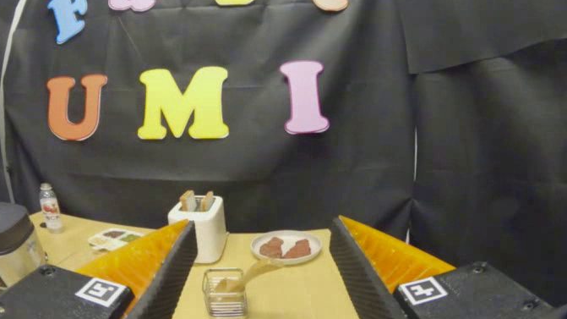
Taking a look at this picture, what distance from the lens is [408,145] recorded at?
1033 millimetres

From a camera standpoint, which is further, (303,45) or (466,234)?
(303,45)

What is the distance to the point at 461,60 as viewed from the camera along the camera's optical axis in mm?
753

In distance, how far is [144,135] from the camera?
0.93 metres

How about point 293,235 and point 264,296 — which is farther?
point 293,235

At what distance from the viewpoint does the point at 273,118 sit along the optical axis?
0.99 meters

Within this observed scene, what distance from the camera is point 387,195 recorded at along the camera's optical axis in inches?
41.43

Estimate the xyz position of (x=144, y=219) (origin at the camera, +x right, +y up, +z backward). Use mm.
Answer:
(-539, -291, -952)

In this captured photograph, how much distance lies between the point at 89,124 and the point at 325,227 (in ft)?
3.49

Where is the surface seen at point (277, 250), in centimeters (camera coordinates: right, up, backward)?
(-1.3, -30.4, -75.9)

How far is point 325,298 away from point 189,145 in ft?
2.45

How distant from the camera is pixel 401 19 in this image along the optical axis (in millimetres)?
984

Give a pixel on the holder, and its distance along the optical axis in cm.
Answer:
[226,305], 43.3 cm

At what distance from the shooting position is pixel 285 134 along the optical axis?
992 millimetres

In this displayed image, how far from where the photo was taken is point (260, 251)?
0.75 metres

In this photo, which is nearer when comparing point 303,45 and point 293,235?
point 293,235

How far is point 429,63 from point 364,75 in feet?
0.92

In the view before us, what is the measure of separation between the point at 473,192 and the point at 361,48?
778mm
